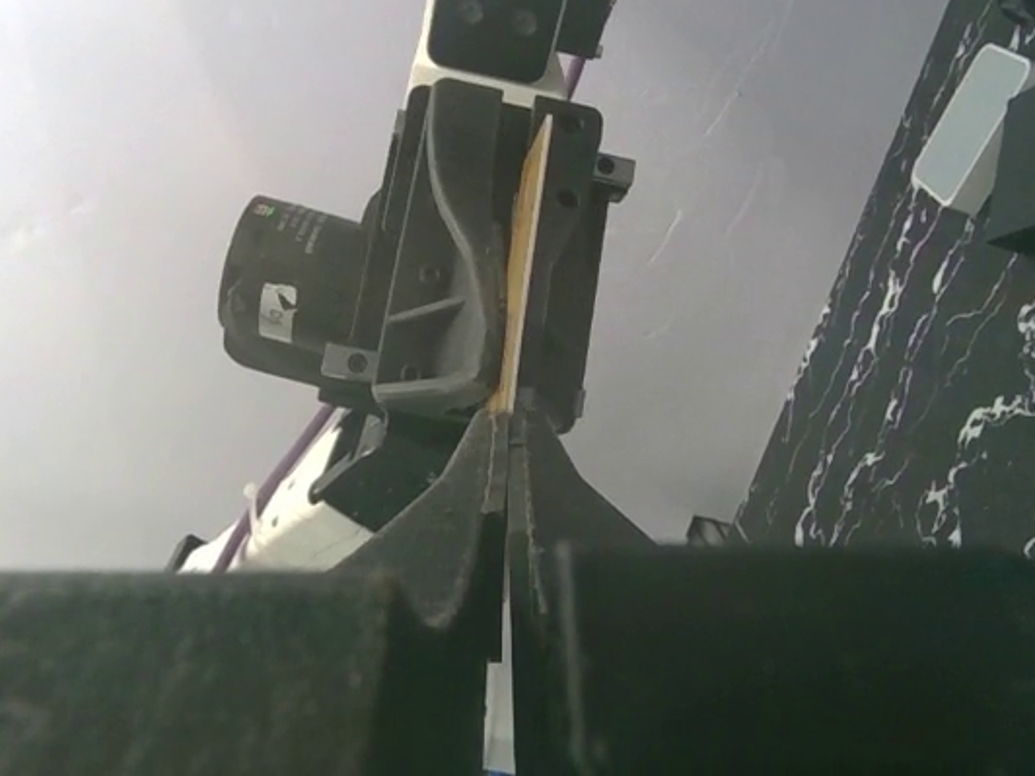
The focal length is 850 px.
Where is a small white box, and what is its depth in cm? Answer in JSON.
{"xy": [971, 135], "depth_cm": 56.6}
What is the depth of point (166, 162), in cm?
75.2
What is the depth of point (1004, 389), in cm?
49.8
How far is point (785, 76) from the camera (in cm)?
75.7
